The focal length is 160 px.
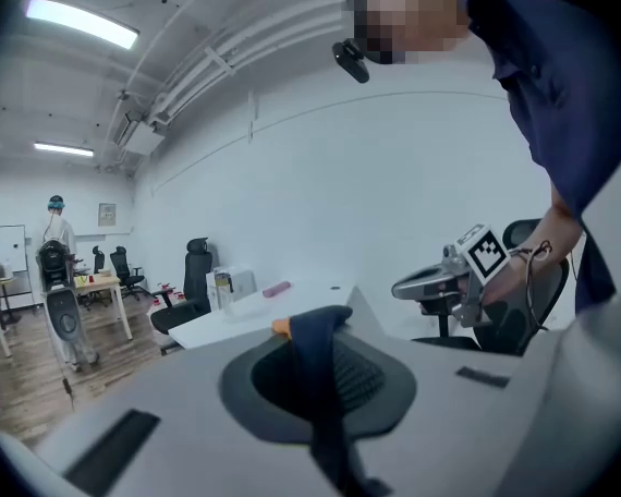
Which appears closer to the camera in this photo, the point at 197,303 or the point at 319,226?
the point at 319,226

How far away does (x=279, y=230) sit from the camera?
1.307 metres

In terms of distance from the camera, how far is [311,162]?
115.3 cm

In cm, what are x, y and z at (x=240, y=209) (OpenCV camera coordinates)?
(-65.6, -35.9, 144.4)

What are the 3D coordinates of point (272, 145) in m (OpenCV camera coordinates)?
(-0.325, -0.887, 1.258)

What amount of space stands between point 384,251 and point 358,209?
323 millimetres

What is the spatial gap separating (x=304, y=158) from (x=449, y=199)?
106.2cm

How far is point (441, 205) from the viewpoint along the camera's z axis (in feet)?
2.832

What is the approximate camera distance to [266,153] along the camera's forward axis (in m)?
1.286

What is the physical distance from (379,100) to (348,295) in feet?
4.536

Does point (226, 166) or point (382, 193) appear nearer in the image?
point (382, 193)

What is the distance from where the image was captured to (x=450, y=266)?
234 millimetres

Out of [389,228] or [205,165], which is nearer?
[389,228]

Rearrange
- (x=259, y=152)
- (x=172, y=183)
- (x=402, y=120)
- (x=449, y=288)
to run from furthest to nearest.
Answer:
(x=172, y=183), (x=259, y=152), (x=402, y=120), (x=449, y=288)

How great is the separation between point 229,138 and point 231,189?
0.582 metres

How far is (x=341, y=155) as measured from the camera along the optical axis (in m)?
1.065

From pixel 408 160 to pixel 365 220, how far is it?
19.59 inches

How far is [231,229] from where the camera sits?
1508mm

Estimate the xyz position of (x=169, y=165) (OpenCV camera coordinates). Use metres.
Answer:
(-2.251, -1.309, 1.965)

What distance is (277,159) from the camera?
4.112 feet

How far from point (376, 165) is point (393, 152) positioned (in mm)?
152

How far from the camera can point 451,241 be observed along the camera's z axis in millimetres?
862

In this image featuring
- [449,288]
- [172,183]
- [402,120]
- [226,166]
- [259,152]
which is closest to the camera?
[449,288]
